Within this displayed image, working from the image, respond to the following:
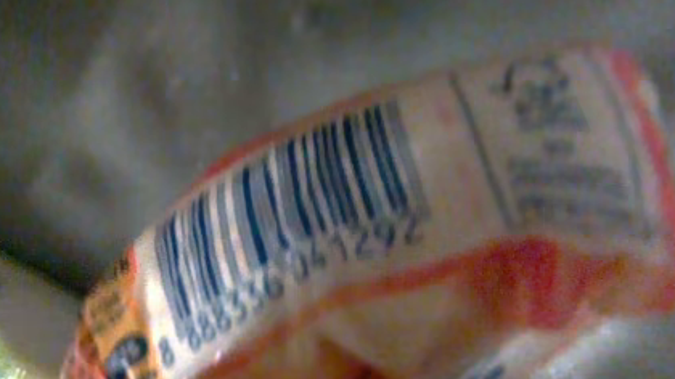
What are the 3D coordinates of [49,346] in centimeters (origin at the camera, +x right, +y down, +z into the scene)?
(-6.7, 3.7, 11.5)

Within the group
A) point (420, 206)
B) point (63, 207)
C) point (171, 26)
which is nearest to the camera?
point (420, 206)

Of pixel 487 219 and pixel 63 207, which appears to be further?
pixel 63 207

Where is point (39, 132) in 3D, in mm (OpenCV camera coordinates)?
(-61, -12, 99)

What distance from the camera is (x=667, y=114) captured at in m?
0.10

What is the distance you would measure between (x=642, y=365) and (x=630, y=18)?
78 millimetres

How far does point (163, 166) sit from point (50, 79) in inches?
1.07

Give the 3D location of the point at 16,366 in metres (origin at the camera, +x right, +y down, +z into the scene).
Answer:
(-0.071, 0.040, 0.109)

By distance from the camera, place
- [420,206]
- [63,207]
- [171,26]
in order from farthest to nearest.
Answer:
[63,207], [171,26], [420,206]

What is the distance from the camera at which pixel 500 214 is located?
0.06 metres

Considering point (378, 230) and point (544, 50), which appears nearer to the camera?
point (378, 230)

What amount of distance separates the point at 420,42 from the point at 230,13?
3.2 cm

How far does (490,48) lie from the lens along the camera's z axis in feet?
0.29

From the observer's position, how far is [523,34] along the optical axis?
0.290 ft

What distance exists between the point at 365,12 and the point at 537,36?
0.03 metres

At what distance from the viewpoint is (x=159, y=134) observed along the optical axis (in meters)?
0.10

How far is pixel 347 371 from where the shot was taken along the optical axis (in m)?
0.06

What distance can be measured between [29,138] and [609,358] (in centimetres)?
13.4

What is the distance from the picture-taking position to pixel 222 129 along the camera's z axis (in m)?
0.10

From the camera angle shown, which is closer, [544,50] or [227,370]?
[227,370]

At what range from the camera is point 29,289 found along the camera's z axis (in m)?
0.12

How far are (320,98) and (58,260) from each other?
78mm

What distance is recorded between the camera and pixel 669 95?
0.09m
